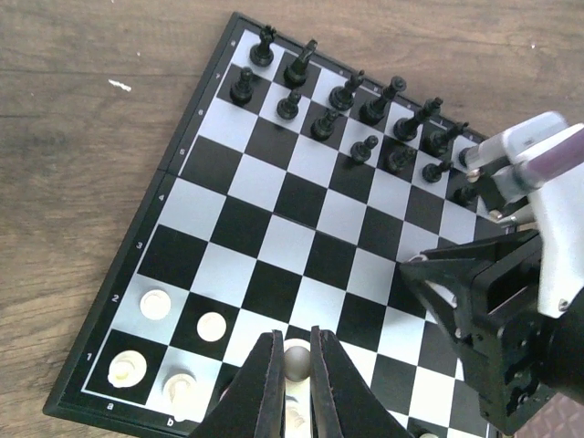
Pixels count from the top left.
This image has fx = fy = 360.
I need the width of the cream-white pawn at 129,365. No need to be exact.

2 centimeters

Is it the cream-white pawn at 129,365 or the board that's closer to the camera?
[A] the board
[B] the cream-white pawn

[B]

